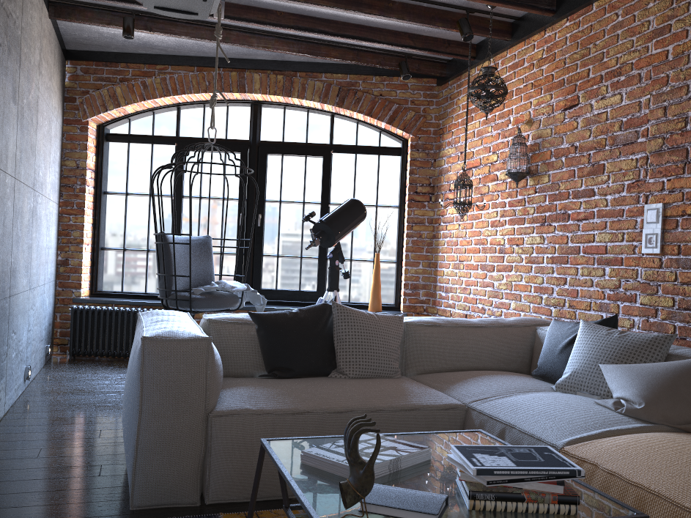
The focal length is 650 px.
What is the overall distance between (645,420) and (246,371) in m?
1.79

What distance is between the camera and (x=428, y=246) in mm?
5865

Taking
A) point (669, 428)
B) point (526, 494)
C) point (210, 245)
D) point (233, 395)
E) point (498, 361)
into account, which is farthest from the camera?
point (210, 245)

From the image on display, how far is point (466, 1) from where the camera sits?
4.35m

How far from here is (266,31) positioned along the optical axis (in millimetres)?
5086

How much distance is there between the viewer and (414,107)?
587 centimetres

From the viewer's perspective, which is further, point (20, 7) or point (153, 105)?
point (153, 105)

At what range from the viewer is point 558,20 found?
4.18 meters

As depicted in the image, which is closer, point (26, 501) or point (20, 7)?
point (26, 501)

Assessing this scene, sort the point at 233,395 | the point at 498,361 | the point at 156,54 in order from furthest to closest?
the point at 156,54
the point at 498,361
the point at 233,395

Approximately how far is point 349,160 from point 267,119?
6.16m

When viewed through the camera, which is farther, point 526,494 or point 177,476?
point 177,476

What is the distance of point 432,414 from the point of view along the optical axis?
2759mm

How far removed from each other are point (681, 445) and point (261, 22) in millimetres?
3805

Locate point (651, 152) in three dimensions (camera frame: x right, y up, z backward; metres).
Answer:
(1.60, 0.56, -3.40)

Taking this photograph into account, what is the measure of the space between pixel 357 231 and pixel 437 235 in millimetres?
38012

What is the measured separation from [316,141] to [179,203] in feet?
126

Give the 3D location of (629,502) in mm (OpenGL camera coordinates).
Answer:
(820, -704, -1866)

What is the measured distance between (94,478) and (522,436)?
1760 mm

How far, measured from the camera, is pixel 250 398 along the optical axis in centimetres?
267

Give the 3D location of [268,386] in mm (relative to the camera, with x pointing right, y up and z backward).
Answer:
(-339, -561, -2858)

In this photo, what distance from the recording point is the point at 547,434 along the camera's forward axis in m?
2.34

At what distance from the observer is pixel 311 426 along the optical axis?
2.59m
